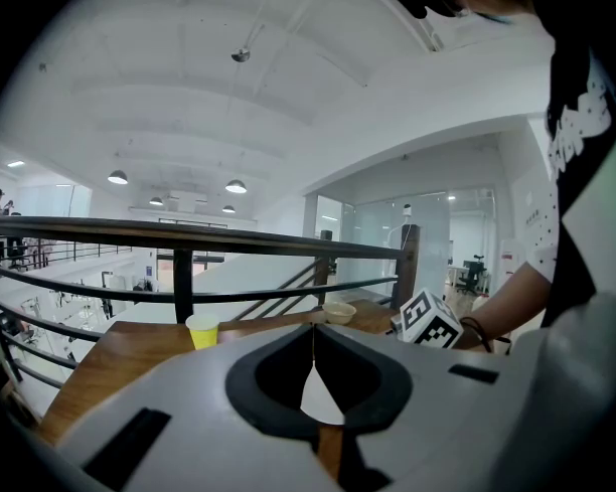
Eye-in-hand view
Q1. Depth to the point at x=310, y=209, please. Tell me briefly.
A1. Maybe 366 cm.

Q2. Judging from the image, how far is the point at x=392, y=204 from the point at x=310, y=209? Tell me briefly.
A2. Looks like 205 cm.

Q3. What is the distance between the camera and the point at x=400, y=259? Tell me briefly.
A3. Around 121 cm.

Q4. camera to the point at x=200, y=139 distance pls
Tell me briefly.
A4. That's 294 cm.

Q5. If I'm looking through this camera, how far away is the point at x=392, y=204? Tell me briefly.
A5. 343 cm from the camera.

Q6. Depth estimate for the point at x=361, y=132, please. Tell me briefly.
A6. Roughly 179 cm from the viewpoint.

